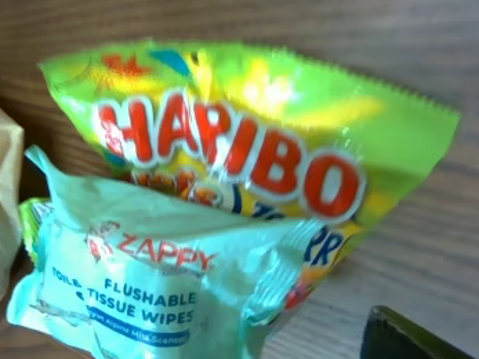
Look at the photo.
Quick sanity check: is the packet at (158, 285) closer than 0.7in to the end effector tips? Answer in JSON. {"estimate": false}
